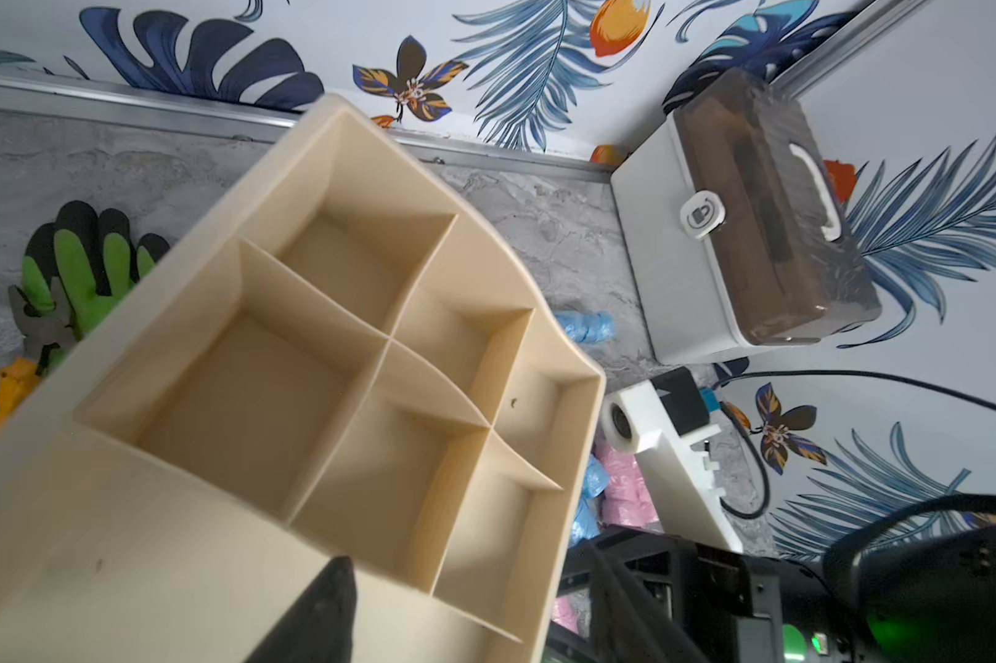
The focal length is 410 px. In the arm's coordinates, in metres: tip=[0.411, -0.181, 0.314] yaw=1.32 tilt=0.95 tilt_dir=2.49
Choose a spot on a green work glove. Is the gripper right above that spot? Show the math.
Green work glove: at (79, 266)
Where the gripper would land: (309, 540)
Gap right in the image ≈ -0.183 m
Gap up in the image ≈ 0.176 m
Image right, in the arm's axes = (cos(yaw), sin(yaw)) = (cos(1.32), sin(1.32)) = (0.248, 0.969)
Image up, in the arm's axes = (-sin(yaw), cos(yaw)) = (-0.969, 0.248)
Move = gap right × image right + gap up × image up = -0.183 × (0.248, 0.969) + 0.176 × (-0.969, 0.248) = (-0.216, -0.134) m
Target = tip + move = (0.411, -0.181) + (-0.216, -0.134) = (0.195, -0.315) m
Length of the move = √((-0.216)² + (-0.134)²) = 0.254 m
Lined up (within 0.02 m)? 0.254 ≥ 0.02, so no
